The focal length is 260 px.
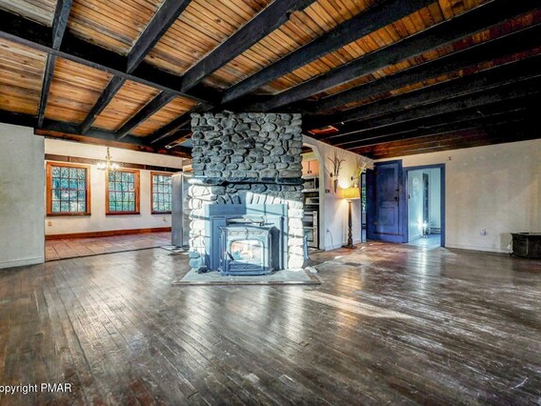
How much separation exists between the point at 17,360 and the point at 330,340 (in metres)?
2.37

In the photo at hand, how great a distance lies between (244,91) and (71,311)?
3337mm

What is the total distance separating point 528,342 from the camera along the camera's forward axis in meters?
2.21

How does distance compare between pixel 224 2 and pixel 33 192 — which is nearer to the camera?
pixel 224 2

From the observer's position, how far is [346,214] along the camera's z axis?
7288mm

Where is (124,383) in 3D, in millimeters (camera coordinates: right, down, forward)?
(-931, 1146, 1590)

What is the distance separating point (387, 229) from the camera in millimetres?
8144

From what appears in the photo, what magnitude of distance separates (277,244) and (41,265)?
14.4 feet

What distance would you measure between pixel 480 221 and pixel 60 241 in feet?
38.4

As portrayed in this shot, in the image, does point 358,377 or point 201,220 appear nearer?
point 358,377

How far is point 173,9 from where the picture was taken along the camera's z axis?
2.05m

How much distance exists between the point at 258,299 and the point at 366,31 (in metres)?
2.94

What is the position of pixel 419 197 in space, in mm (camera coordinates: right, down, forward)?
(5170, -177, 9328)

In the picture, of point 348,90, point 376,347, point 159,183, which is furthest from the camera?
point 159,183

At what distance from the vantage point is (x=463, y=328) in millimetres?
2448

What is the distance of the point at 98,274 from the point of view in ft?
13.1

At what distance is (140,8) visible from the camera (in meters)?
2.18

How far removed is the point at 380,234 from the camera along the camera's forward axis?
326 inches

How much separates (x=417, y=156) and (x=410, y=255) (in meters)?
3.26

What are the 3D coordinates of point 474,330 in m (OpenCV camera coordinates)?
(1.82, 1.14, 2.41)

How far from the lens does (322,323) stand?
2487 mm

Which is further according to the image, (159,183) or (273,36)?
(159,183)

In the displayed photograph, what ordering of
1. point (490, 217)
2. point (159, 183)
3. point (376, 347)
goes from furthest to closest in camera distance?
point (159, 183), point (490, 217), point (376, 347)
